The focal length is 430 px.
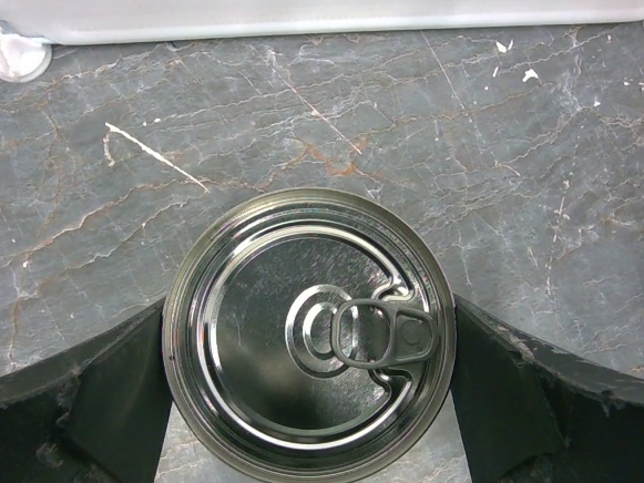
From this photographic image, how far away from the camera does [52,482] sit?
0.235 feet

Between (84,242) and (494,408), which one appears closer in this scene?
(494,408)

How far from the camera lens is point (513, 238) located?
252mm

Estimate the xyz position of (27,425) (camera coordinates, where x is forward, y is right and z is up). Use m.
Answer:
(0.065, -0.046, -0.029)

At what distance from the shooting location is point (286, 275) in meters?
0.127

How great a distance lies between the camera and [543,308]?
9.72 inches

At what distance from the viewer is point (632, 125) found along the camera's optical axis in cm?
27.3

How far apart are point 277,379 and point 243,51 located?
203 millimetres

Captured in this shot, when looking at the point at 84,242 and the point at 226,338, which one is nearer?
the point at 226,338

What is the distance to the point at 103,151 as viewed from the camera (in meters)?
0.237

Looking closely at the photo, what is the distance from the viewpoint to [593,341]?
0.808ft

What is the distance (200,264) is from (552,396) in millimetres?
92

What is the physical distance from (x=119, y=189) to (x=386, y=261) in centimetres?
17.1

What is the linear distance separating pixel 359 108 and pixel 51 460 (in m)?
0.228

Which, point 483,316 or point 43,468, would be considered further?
point 483,316

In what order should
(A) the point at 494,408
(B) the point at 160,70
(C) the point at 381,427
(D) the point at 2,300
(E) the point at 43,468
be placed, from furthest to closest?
(B) the point at 160,70 → (D) the point at 2,300 → (C) the point at 381,427 → (A) the point at 494,408 → (E) the point at 43,468

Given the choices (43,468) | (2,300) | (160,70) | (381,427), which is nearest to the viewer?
(43,468)

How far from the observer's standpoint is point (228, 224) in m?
0.126

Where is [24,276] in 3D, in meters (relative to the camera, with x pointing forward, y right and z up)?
(0.222, -0.155, -0.018)

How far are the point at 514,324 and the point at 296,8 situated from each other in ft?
0.695

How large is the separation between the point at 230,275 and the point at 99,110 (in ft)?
0.568

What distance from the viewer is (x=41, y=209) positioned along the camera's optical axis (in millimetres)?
229

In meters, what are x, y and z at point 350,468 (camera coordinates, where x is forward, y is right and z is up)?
(0.119, 0.008, -0.063)
